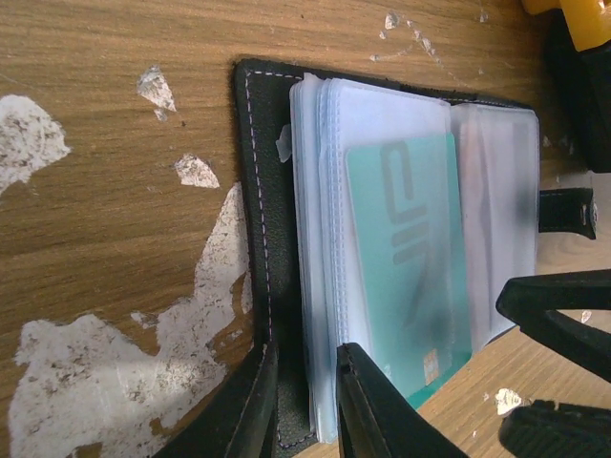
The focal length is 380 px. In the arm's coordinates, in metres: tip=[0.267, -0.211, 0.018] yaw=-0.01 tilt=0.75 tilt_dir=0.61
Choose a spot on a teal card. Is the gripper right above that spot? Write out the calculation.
Teal card: at (404, 181)
Where the gripper would land: (304, 365)
Offset right in the picture ≈ 0.032 m
Offset up in the picture ≈ 0.047 m
Picture right, in the arm's axes = (cos(yaw), sin(yaw)) = (cos(-0.01), sin(-0.01)) = (1.000, -0.010)
Picture up, in the arm's axes = (-sin(yaw), cos(yaw)) = (0.010, 1.000)
Move = offset right · picture right + offset up · picture up = 0.032 · (1.000, -0.010) + 0.047 · (0.010, 1.000) = (0.032, 0.047) m
New position = tip + move = (0.267, -0.211) + (0.032, 0.047) = (0.299, -0.164) m
Length of the move = √(0.032² + 0.047²) = 0.057 m
Lined up (within 0.02 m)? 0.057 ≥ 0.02, so no
